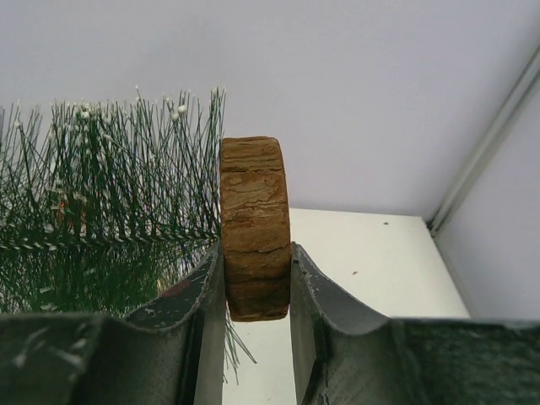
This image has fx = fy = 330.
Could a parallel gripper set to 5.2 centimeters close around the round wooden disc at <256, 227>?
yes

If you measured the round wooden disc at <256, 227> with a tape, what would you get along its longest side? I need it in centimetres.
approx. 7.5 centimeters

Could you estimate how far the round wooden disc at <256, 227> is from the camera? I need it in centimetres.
approx. 12.5 centimeters

